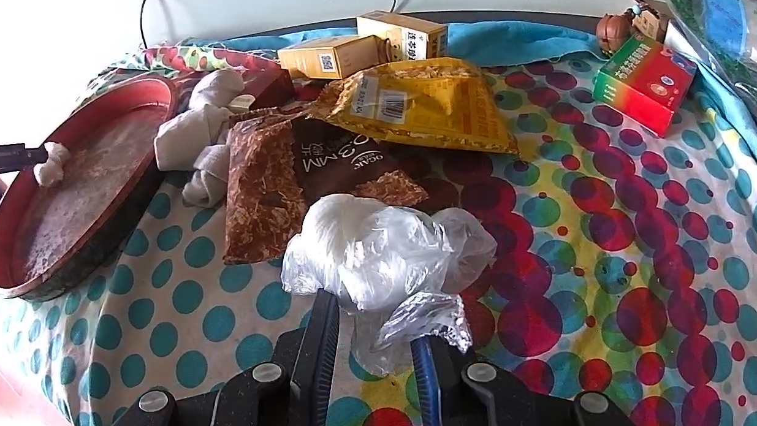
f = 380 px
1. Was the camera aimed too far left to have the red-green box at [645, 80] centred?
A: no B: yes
B: yes
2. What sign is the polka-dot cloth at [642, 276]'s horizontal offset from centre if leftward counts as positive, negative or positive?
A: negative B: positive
A: negative
